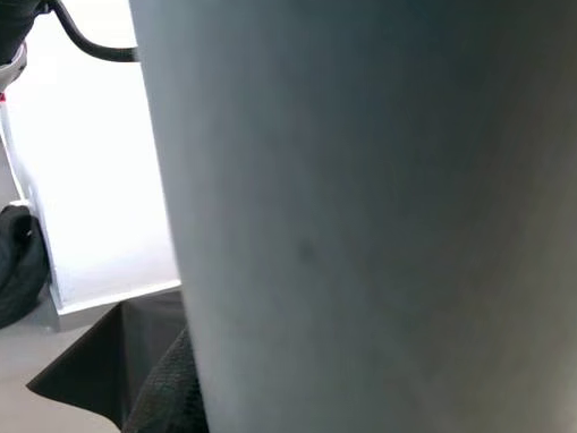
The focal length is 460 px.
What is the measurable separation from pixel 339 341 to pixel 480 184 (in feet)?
0.073

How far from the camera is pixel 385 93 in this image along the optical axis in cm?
4.0

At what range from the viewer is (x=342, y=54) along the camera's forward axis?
40 mm

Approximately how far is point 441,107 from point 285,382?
35 millimetres

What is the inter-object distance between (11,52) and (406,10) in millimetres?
244

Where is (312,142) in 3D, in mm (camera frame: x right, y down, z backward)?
(2, -7, -43)

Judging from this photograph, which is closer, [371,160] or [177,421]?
[371,160]

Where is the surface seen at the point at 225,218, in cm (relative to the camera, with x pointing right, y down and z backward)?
(-0.7, 0.0, -5.0)

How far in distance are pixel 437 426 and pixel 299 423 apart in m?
0.016

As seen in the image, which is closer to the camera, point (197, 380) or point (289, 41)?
point (289, 41)

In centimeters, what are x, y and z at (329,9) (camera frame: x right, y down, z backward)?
(0.4, -1.8, -3.9)

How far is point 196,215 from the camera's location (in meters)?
0.053

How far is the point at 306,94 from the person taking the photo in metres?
0.042

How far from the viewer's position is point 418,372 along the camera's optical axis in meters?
0.050

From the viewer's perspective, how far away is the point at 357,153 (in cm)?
4.2

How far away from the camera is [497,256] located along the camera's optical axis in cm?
4.4

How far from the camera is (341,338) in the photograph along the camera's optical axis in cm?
5.0

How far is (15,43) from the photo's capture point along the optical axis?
8.75 inches

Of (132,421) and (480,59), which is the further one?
(132,421)

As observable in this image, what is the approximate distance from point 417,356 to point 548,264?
1.7 centimetres

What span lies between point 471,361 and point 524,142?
0.95 inches
